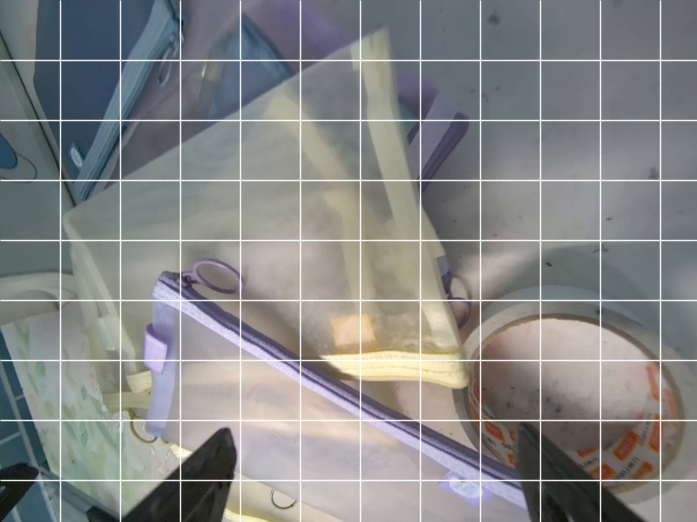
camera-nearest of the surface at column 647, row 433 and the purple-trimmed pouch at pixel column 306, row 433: surface at column 647, row 433
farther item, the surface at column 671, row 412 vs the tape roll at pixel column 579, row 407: tape roll at pixel column 579, row 407
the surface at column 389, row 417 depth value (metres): 0.12
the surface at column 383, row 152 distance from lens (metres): 0.10
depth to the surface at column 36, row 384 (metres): 0.51
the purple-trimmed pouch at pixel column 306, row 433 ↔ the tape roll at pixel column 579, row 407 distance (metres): 0.14
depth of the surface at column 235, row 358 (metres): 0.15
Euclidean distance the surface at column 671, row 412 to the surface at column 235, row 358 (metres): 0.19
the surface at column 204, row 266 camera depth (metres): 0.16
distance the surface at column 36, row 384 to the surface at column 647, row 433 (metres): 0.76
